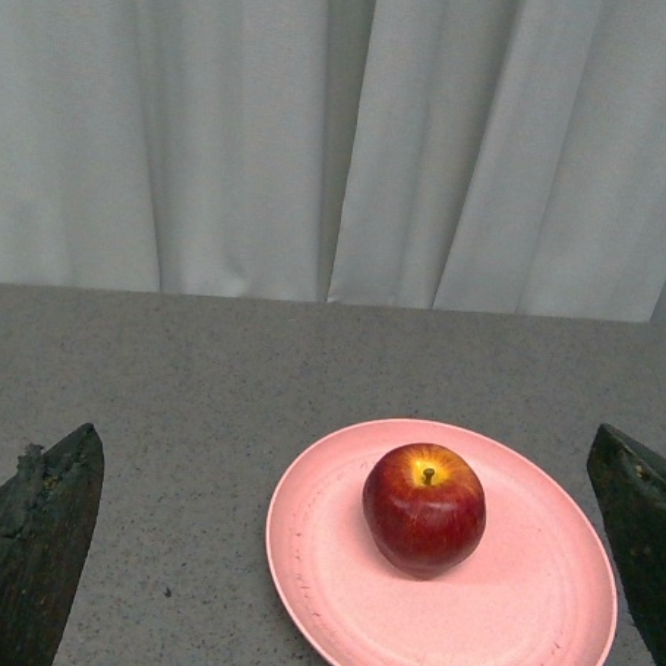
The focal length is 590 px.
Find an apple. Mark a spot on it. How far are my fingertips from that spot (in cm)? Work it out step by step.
Where the fingertips would meet: pixel (345, 442), depth ≈ 10.2 cm
Apple: pixel (426, 508), depth ≈ 35.3 cm
Ahead = object depth - fingertip depth = 35.3 - 10.2 = 25.1 cm
Right of the fingertips ≈ 7.5 cm
Down from the fingertips ≈ 8.5 cm
Total distance = sqrt(ahead^2 + right^2 + down^2) = sqrt(25.1^2 + 7.5^2 + 8.5^2) = 27.5 cm
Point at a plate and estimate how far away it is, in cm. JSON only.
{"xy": [521, 608], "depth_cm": 37.3}
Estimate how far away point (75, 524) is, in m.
0.087
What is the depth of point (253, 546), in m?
0.408
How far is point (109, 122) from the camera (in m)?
0.591
